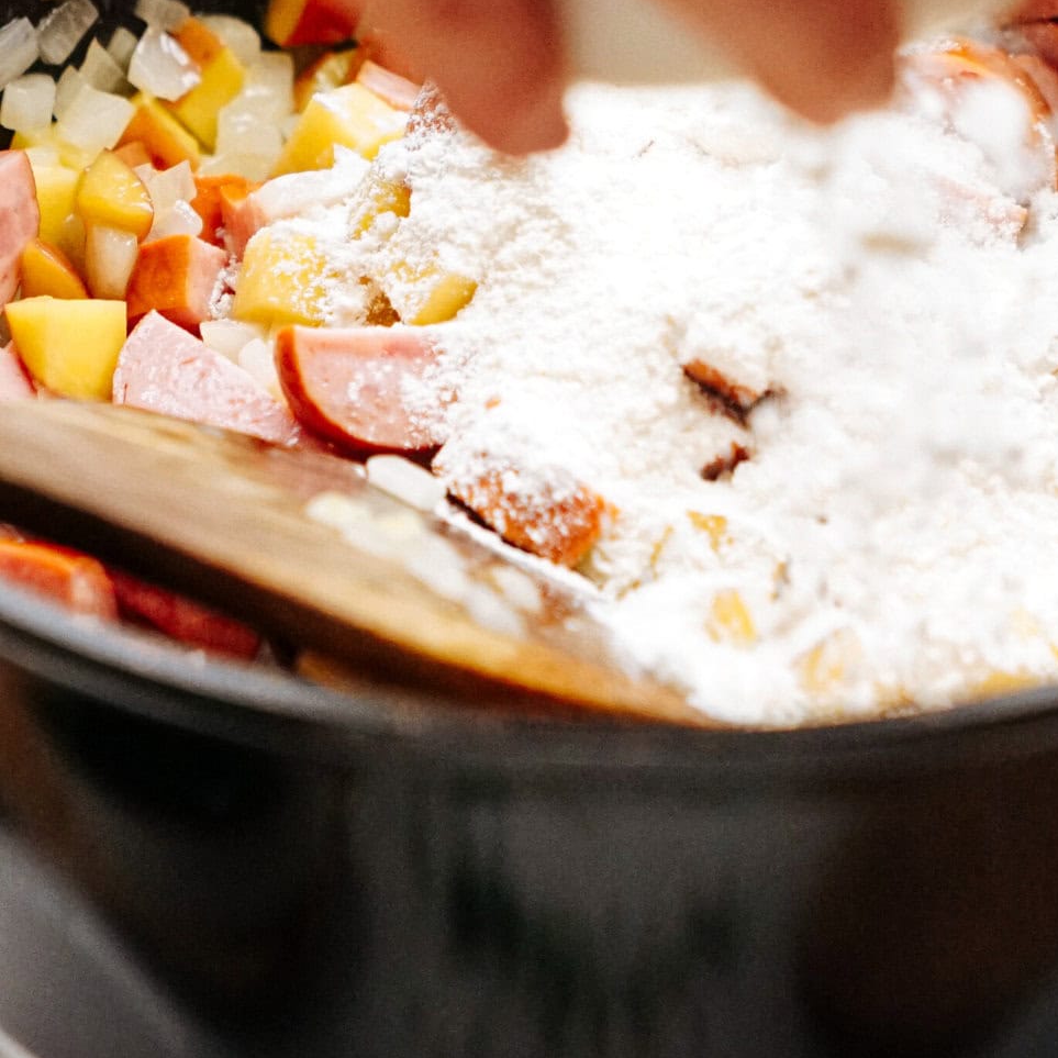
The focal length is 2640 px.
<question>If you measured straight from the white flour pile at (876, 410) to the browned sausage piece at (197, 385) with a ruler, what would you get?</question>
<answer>approximately 0.106 m</answer>
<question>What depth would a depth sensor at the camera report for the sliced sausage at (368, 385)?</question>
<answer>approximately 0.394 m</answer>
